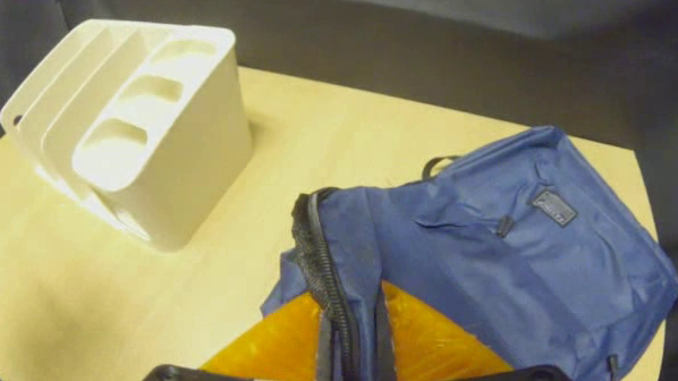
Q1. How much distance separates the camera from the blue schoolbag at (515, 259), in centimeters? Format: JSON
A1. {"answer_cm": 30.7}

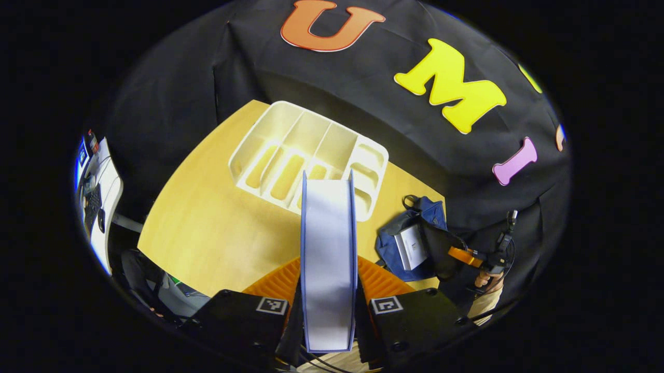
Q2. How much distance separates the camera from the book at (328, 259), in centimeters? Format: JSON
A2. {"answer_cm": 10.7}

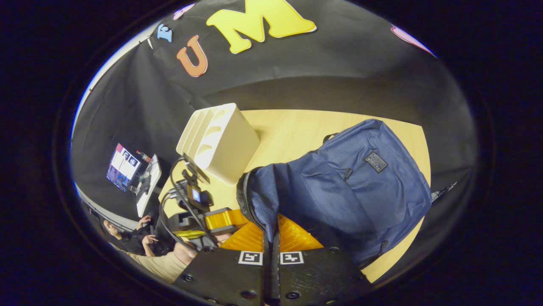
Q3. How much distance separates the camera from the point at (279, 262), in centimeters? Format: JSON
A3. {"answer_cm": 6.2}

